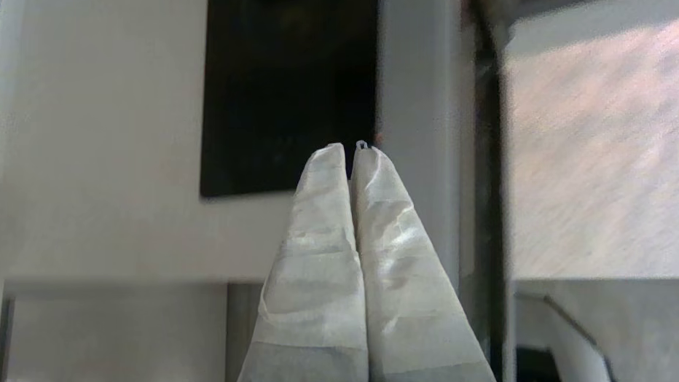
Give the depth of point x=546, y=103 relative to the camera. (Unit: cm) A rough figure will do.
44 centimetres
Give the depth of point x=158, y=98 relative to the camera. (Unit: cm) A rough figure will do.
64 centimetres
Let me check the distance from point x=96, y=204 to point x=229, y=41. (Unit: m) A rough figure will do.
0.31 metres
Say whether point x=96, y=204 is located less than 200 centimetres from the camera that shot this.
yes
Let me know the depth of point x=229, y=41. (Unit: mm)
595 millimetres
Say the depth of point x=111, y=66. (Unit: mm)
689 millimetres
